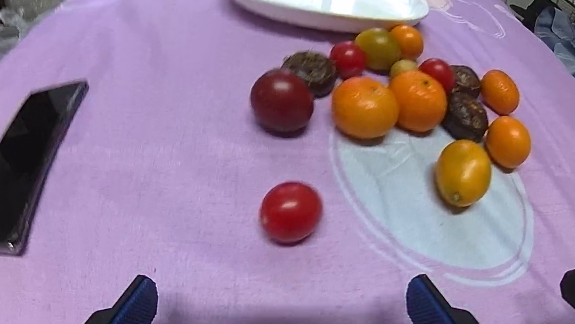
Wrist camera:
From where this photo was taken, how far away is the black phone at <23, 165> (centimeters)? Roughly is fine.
16 cm.

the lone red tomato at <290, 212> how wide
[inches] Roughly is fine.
1 in.

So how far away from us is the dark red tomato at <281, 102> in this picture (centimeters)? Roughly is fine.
17 cm.

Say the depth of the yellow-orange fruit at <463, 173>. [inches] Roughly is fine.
6 in.

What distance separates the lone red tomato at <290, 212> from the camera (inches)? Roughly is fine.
5 in.

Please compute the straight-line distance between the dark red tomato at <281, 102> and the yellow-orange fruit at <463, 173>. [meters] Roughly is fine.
0.11 m.

